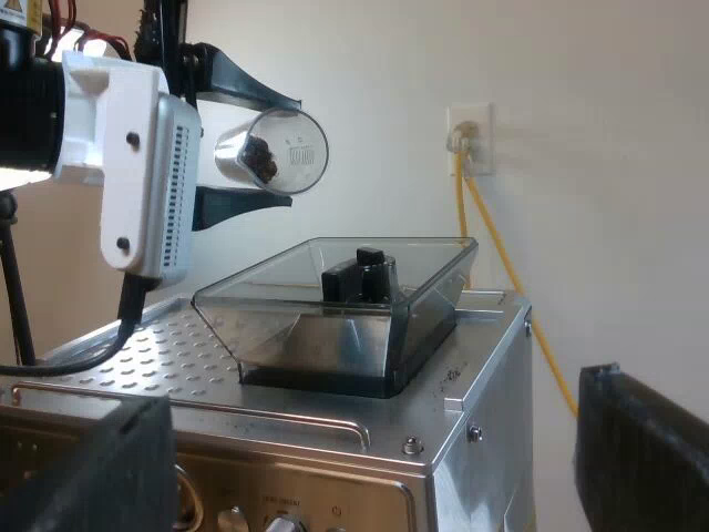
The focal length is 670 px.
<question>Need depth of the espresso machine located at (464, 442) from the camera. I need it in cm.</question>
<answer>34.2</answer>
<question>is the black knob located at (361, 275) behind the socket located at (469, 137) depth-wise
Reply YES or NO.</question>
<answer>NO.</answer>
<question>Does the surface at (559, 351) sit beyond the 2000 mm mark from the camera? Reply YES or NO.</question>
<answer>NO.</answer>
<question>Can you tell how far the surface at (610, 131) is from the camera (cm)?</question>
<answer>111.3</answer>
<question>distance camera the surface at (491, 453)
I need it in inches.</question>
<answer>15.6</answer>
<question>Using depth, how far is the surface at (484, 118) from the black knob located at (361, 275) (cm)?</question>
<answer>80.0</answer>
